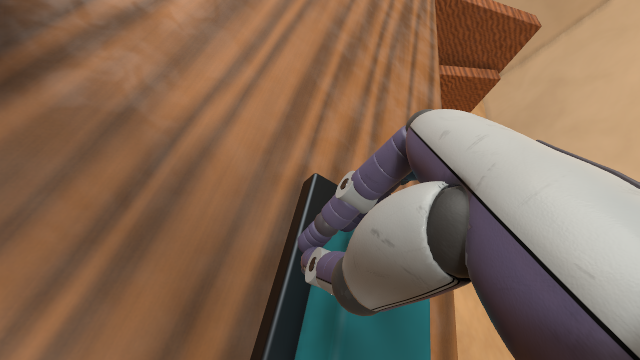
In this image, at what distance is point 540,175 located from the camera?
0.211 feet

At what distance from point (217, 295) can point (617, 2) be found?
3.444m

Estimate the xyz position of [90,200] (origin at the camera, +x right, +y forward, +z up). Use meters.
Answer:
(-0.153, 0.204, -0.014)

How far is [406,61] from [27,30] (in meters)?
0.529

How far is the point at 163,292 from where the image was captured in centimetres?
20.4

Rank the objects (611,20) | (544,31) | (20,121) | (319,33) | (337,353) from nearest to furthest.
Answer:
(337,353) < (20,121) < (319,33) < (611,20) < (544,31)

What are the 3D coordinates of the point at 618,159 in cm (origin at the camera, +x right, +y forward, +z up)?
(175.5, 180.3, 12.1)

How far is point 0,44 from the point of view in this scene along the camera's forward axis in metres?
0.216

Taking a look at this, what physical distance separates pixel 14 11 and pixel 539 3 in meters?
3.308

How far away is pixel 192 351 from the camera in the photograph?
0.198 m

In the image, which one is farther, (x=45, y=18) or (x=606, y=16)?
(x=606, y=16)

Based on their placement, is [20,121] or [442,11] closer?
[20,121]

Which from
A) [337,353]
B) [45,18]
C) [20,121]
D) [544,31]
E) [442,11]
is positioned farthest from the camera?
[544,31]

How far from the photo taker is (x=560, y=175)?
0.204 ft

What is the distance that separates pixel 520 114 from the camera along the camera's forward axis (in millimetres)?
2590

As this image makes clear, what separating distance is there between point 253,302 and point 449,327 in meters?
0.226

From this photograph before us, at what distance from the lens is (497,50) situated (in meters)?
1.853

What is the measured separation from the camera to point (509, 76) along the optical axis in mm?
2929

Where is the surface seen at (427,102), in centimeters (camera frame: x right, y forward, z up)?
(19.3, 55.0, 13.9)

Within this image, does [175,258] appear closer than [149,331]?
No

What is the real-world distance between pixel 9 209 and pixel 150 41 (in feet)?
0.597

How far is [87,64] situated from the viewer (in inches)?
9.59

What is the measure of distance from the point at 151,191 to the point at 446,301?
0.321 meters
